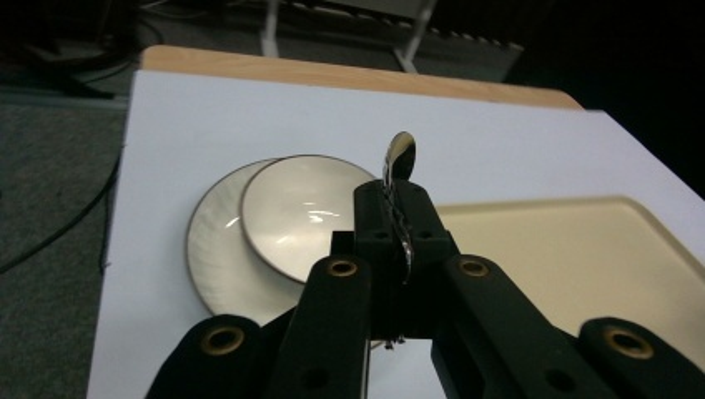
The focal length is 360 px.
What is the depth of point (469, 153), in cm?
47.1
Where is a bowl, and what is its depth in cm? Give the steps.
Pixel: (303, 215)
Edges: (257, 251), (342, 160)
Span in pixels = sqrt((342 - 257)**2 + (251 - 160)**2) = 125 px
Physical span ~ 9.4 cm
Depth = focal length * physical span / span in pixels = 360 * 9.4 / 125 = 27.1 cm
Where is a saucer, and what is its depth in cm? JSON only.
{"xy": [218, 256], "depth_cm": 26.9}
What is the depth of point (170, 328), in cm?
23.8
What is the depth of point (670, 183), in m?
0.582
